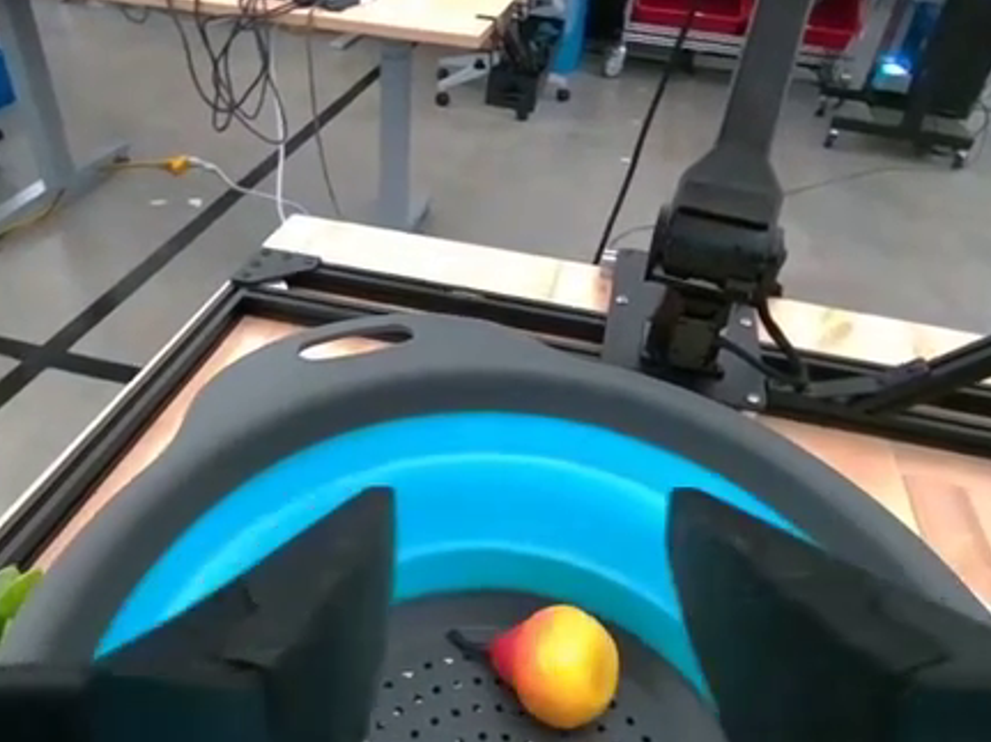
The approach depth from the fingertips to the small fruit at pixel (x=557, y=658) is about 6.7 centimetres.
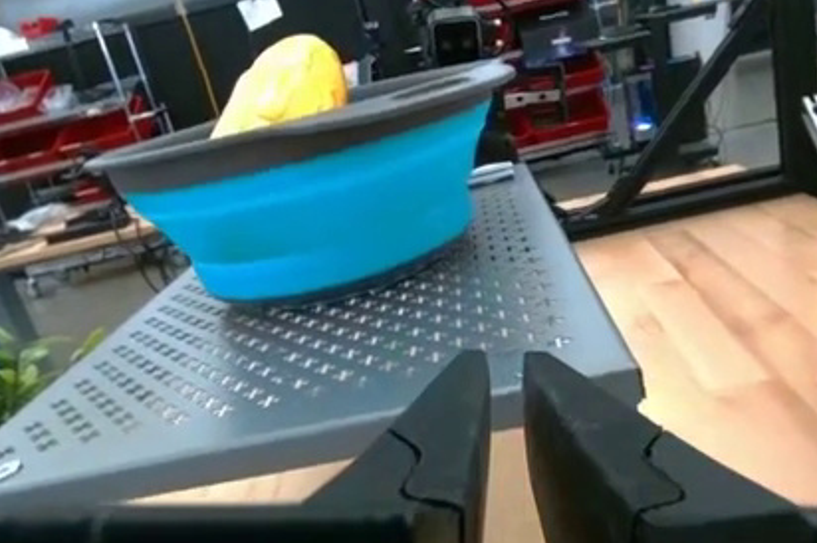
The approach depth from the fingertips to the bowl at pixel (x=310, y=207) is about 14.1 centimetres.
